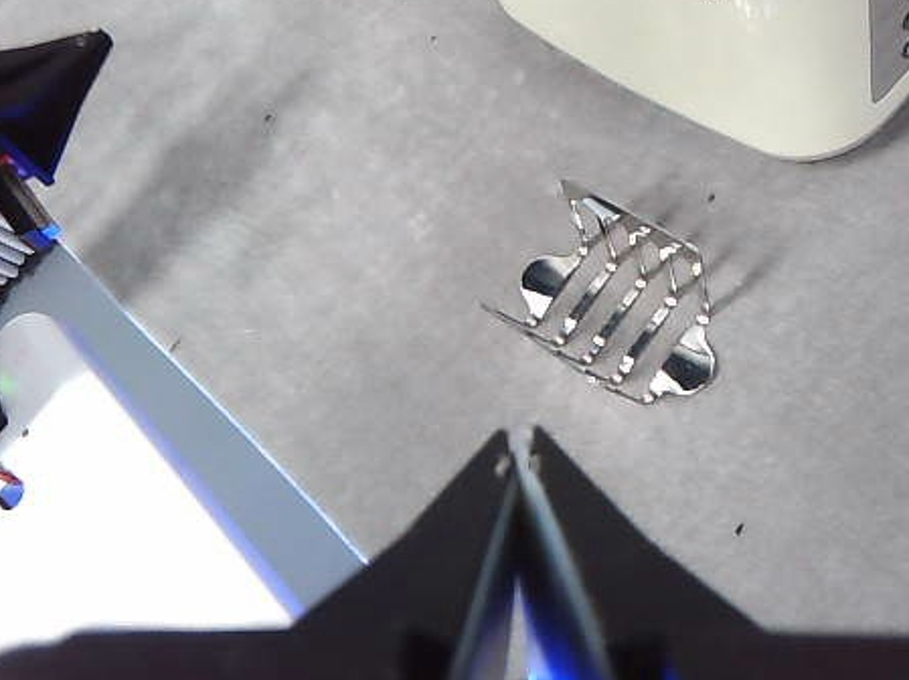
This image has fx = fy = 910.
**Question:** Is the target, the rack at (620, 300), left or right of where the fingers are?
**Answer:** Right

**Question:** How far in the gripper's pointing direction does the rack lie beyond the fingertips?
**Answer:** 32.4 cm

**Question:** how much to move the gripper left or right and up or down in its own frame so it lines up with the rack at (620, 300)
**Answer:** 5.1 cm to the right; 10.8 cm down

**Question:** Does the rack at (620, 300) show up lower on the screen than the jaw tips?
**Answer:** No

